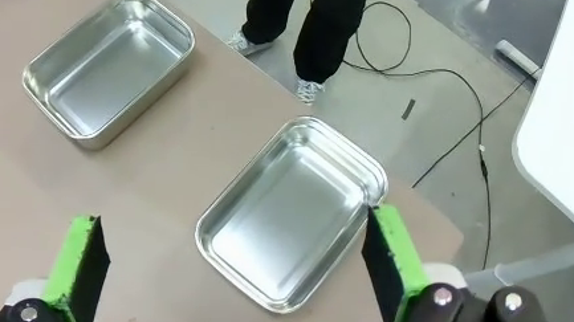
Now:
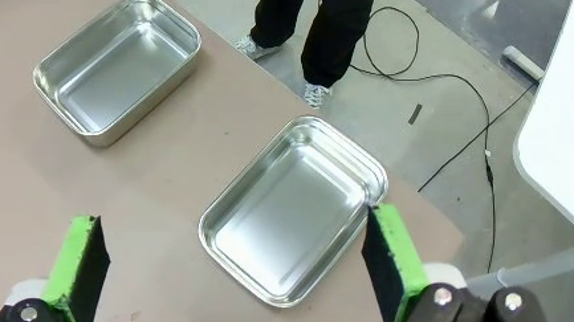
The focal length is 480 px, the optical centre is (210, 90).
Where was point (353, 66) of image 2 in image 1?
[346, 62]
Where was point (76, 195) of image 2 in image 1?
[69, 199]
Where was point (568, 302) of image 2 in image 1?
[563, 296]
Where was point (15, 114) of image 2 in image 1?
[5, 117]
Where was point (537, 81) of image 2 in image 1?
[531, 76]
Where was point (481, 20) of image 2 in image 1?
[474, 14]
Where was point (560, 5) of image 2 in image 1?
[552, 0]
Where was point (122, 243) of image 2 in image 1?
[120, 246]
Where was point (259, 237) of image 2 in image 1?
[257, 241]
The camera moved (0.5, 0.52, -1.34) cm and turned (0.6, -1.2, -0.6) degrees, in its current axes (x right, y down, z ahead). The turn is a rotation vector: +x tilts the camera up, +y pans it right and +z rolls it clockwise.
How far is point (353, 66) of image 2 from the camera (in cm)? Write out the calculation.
Match in image 1: (346, 62)
Lens distortion: small
With the camera's turn undone = (346, 62) rotated by (-0.6, 1.2, 0.6) degrees = (357, 68)
Disparity in x = 357 − 353 = 4 px, too small to triangulate
Depth ≈ 158.4 cm
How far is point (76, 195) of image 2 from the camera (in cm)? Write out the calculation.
Match in image 1: (69, 199)
Lens distortion: too large to triangulate
Depth ≈ 52.2 cm
